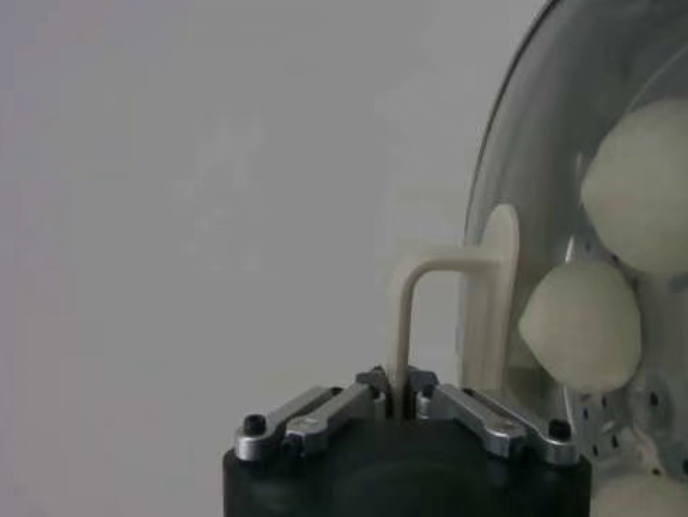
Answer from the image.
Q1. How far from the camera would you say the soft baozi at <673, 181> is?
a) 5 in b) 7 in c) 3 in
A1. b

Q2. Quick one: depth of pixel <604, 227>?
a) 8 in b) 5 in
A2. a

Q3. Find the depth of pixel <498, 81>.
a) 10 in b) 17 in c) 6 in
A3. b

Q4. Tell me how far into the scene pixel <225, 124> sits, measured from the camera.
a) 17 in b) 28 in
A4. a

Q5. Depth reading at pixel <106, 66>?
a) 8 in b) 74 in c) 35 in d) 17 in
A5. d

